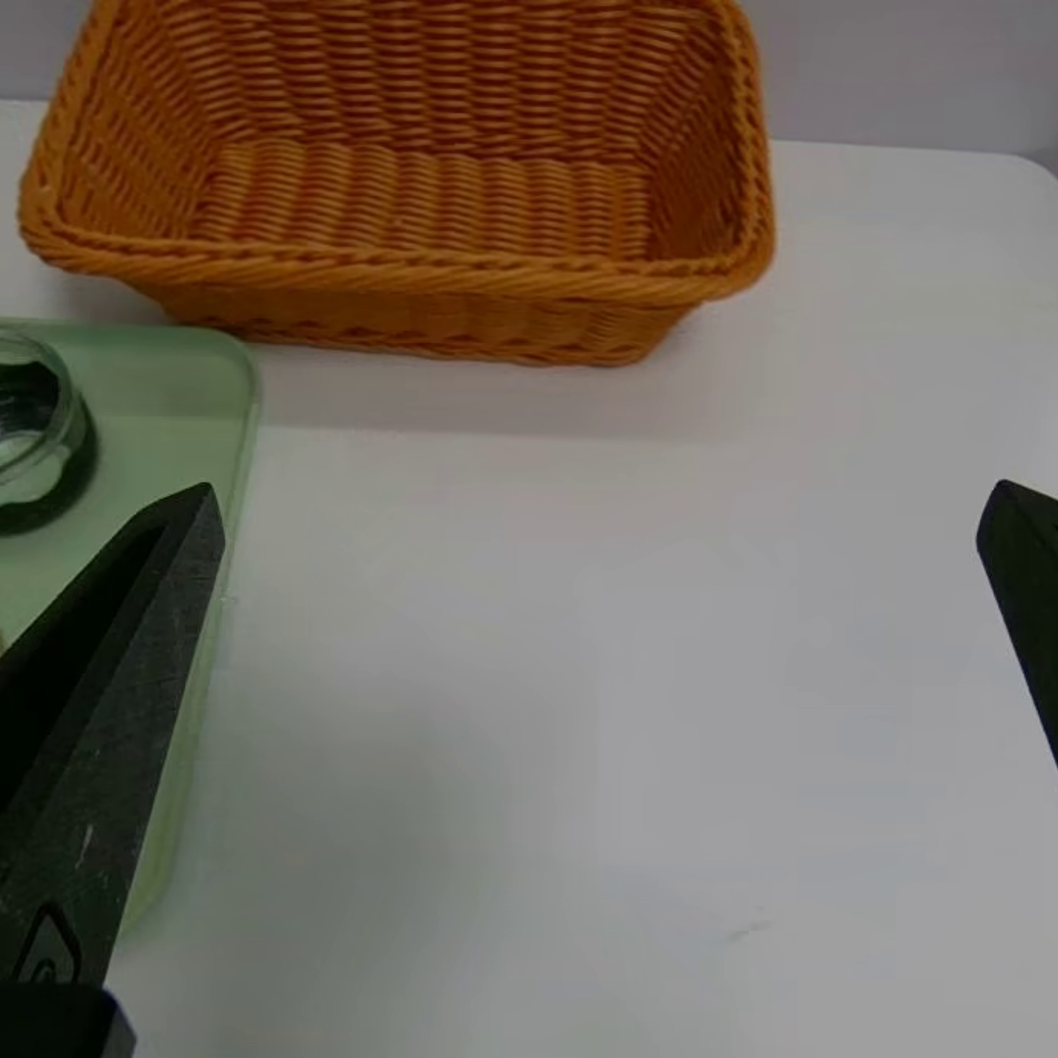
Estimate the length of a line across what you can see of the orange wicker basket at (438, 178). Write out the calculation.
Actual span ≈ 29.0 cm
Opposite edges: (23, 182), (769, 182)
Span in the image = 769 - 23 = 746 px
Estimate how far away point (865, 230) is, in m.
0.506
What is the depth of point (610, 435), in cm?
43.9
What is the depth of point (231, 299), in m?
0.420
